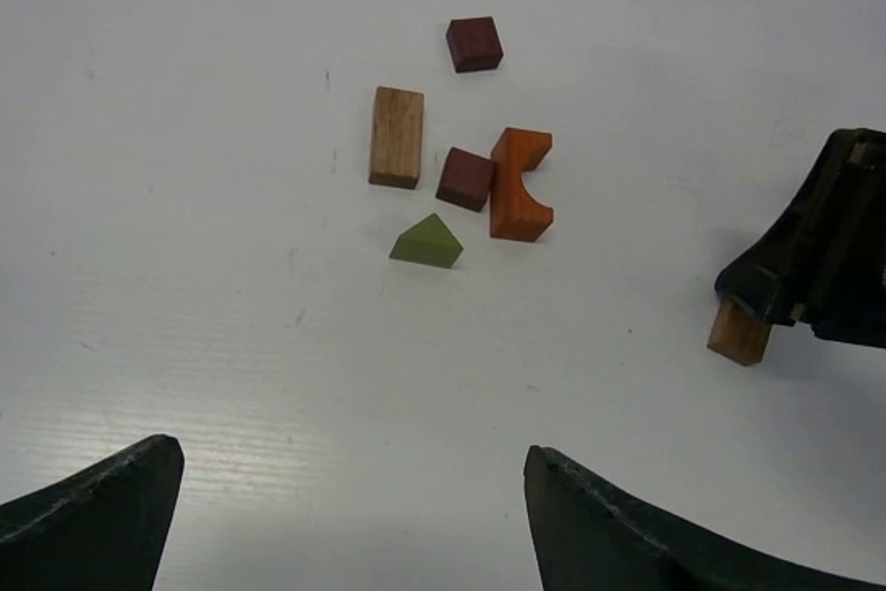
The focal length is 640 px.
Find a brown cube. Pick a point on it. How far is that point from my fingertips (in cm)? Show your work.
Where the fingertips would meet: at (348, 456), depth: about 14.9 cm
Brown cube: at (465, 180), depth: about 38.4 cm
Ahead = object depth - fingertip depth = 38.4 - 14.9 = 23.5 cm
Right of the fingertips: about 6.1 cm
Down from the fingertips: about -14.0 cm
Total distance = sqrt(ahead^2 + right^2 + down^2) = sqrt(23.5^2 + 6.1^2 + (-14.0)^2) = 28.0 cm
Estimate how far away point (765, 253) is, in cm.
36.2
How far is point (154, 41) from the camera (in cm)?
38.5
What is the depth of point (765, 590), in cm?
6.4
